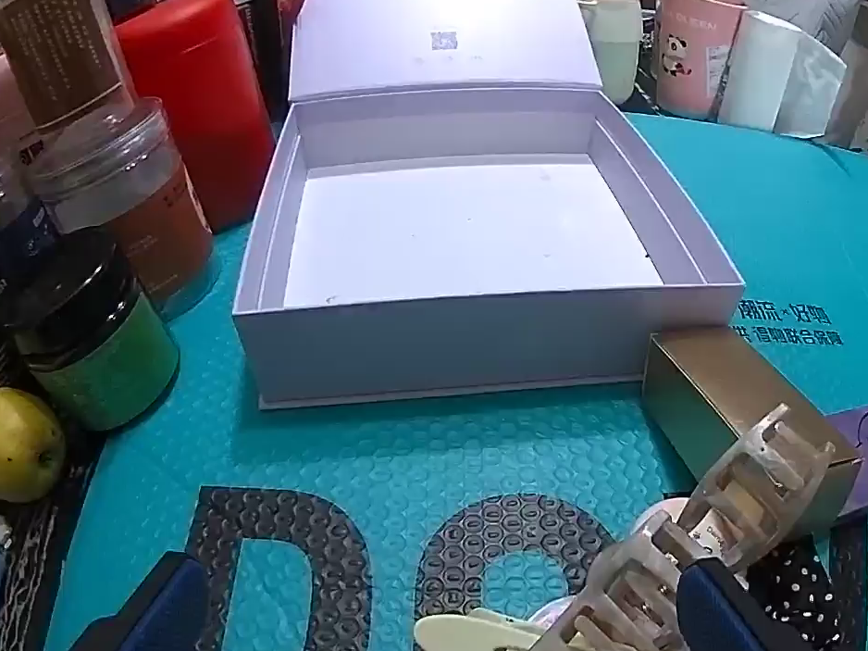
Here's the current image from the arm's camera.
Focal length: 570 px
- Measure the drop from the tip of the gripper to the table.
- approx. 7.9 centimeters
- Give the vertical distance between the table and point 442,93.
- approx. 5.7 centimeters
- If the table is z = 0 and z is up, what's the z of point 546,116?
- approx. 3.7 centimeters
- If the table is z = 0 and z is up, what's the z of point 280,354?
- approx. 3.4 centimeters
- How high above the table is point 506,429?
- approx. 0.0 centimeters
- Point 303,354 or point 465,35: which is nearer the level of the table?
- point 303,354
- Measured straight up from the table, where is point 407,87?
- approx. 6.2 centimeters
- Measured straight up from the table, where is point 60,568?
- approx. 0.0 centimeters
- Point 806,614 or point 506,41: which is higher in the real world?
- point 506,41
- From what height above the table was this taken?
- approx. 20.3 centimeters
